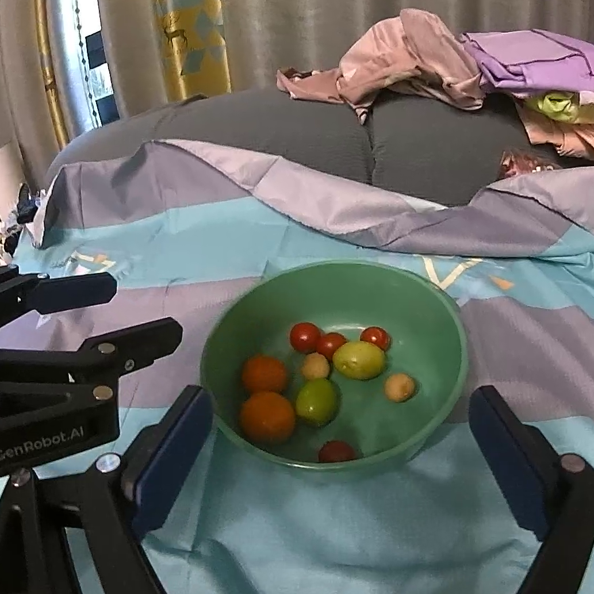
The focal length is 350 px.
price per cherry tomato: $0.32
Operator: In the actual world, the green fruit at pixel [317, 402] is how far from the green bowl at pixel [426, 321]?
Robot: About 11.8 cm.
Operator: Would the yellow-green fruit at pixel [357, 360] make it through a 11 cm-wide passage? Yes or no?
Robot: Yes.
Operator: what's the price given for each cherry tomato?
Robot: each cherry tomato is priced at $0.32.
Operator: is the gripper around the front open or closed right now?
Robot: it's open
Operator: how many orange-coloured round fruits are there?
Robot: there are two orange-coloured round fruits.
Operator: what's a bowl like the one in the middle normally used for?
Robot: it's normally used for holding or serving food.
